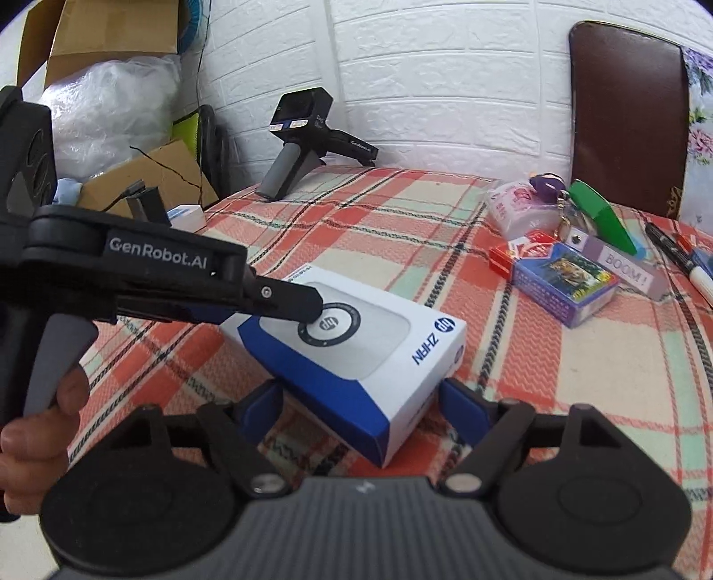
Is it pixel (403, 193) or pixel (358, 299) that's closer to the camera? pixel (358, 299)
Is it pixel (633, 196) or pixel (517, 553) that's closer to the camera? pixel (517, 553)
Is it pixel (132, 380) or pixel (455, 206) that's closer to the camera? pixel (132, 380)
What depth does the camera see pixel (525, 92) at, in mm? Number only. 343
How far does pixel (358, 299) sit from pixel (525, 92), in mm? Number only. 406
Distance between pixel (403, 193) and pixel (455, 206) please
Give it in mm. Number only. 76
